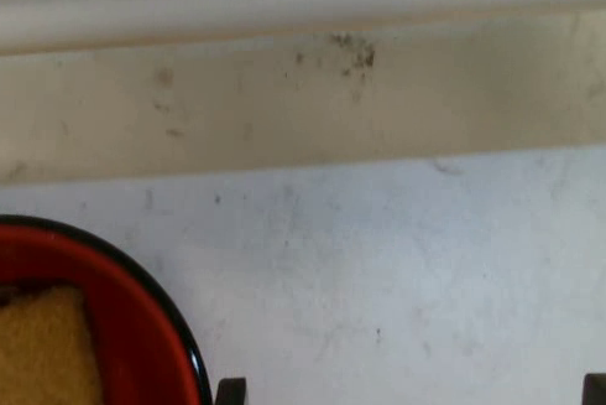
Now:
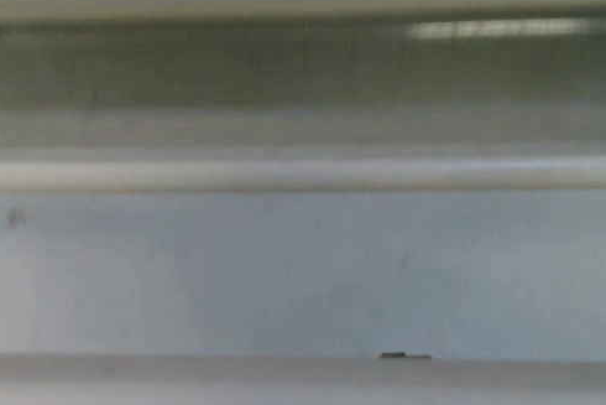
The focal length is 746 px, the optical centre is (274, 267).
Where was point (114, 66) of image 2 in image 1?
out of view
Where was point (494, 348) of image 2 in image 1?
out of view
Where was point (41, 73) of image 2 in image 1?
out of view
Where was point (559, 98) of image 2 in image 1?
out of view
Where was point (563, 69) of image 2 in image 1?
out of view
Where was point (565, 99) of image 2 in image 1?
out of view
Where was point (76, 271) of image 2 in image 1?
out of view
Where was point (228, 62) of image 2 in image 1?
out of view
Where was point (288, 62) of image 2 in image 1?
out of view
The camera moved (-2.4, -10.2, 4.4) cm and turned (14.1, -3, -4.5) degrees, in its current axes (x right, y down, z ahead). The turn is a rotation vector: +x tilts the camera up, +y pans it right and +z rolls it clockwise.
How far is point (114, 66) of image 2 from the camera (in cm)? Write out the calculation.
In image 1: out of view, so can't triangulate
Depth ≈ 38.6 cm
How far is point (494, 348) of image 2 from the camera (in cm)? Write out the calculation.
In image 1: out of view, so can't triangulate
Depth ≈ 31.4 cm
